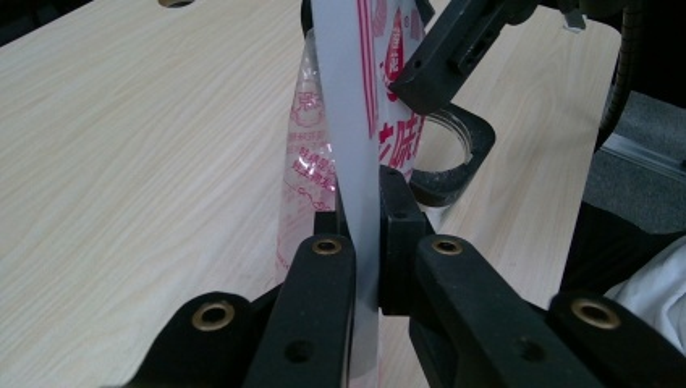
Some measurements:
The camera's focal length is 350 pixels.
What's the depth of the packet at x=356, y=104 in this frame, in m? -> 0.077 metres
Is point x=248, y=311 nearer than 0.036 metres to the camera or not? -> no
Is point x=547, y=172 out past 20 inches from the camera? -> no
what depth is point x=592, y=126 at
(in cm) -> 34.7 centimetres
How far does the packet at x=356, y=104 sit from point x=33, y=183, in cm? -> 33.6 centimetres
